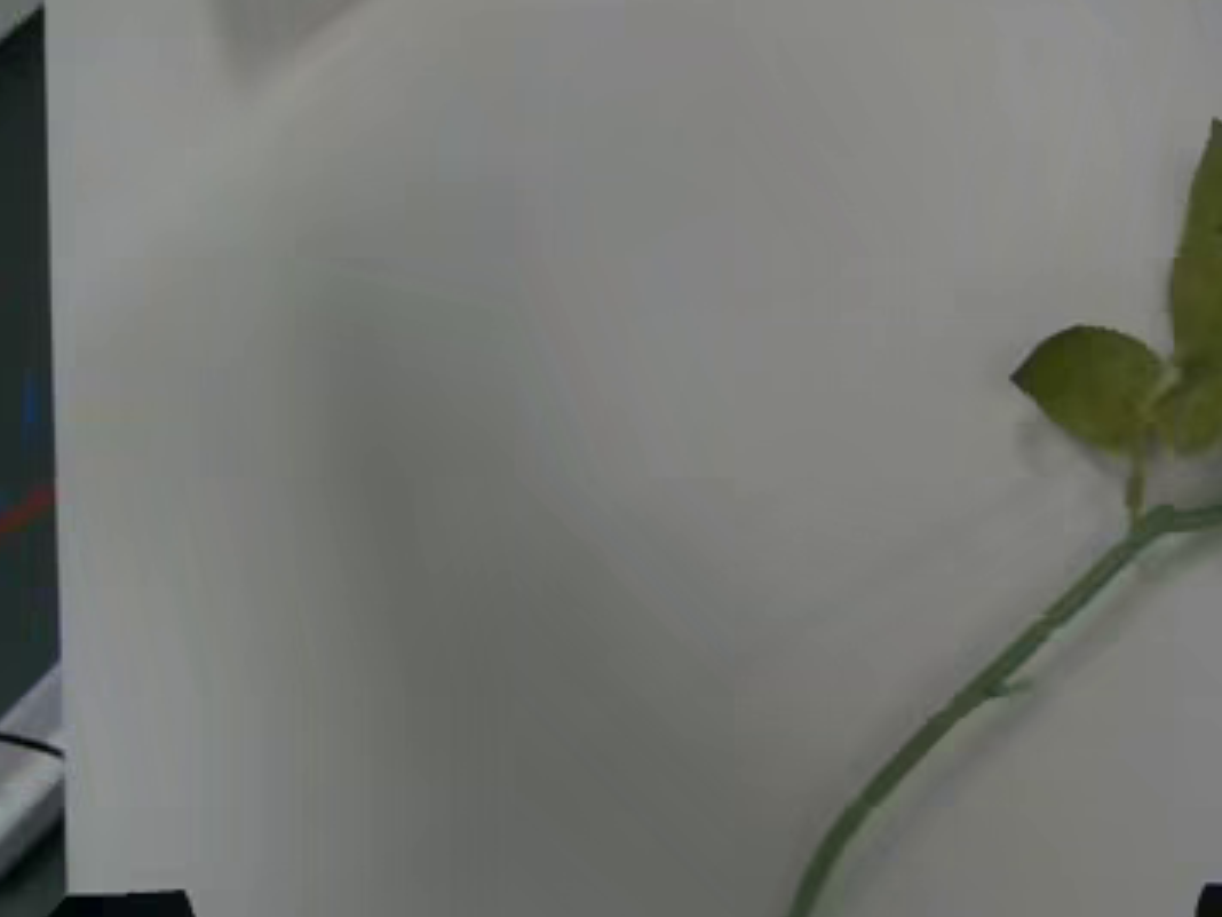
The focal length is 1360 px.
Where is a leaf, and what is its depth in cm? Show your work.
Location: (1089, 382)
Edges: (1033, 352), (1150, 410)
Size in pixels = √((1150 − 1033)² + (410 − 352)²) = 131 px
Physical size ≈ 3.6 cm
Distance from the camera = focal length × physical size ÷ size in pixels = 1360 × 3.6 ÷ 131 = 37.4 cm
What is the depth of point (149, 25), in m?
0.798
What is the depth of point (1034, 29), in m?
0.462
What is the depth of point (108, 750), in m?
0.517
